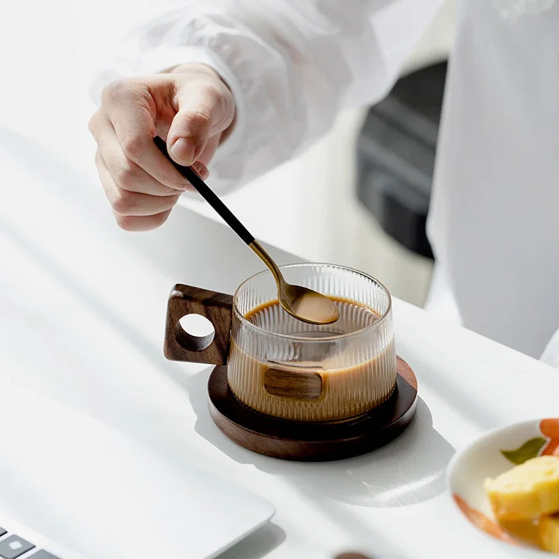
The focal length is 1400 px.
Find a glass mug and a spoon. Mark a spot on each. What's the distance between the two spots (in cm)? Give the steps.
Glass mug: pixel (295, 345), depth ≈ 70.4 cm
Spoon: pixel (286, 291), depth ≈ 76.7 cm
Gap in the image plane ≈ 2.7 cm
Depth gap = 76.7 − 70.4 = 6.3 cm
Distance = √(gap in the image plane² + depth gap²) = √(2.7² + 6.3²) = 6.9 cm
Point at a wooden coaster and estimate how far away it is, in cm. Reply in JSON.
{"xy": [312, 432], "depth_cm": 71.0}
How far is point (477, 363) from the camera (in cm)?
79.0
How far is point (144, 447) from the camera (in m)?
0.710
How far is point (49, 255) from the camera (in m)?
0.920
